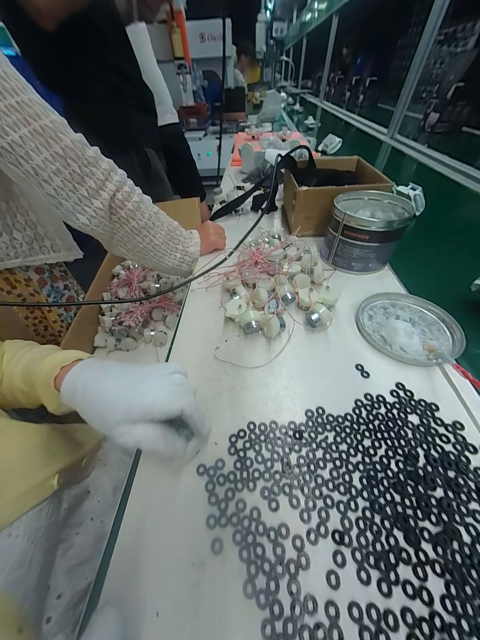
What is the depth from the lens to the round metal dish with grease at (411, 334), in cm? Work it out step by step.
Opposite edges: (357, 310), (464, 349)
Actual span across the view: about 16.9 cm
Span in the image = sqrt((464 - 357)^2 + (349 - 310)^2) = 114 px
Focal length: about 210 px
Distance = focal length * actual span / span in the image = 210 * 16.9 / 114 = 31.1 cm
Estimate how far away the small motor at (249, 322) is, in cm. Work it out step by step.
Opposite edges: (236, 318), (262, 318)
Actual span across the view: about 3.9 cm
Span in the image = 262 - 236 = 26 px
Distance = focal length * actual span / span in the image = 210 * 3.9 / 26 = 31.5 cm
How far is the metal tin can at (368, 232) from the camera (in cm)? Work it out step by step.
Opposite edges: (329, 222), (412, 221)
Actual span across the view: about 15.9 cm
Span in the image = sqrt((412 - 329)^2 + (222 - 221)^2) = 83 px
Distance = focal length * actual span / span in the image = 210 * 15.9 / 83 = 40.2 cm
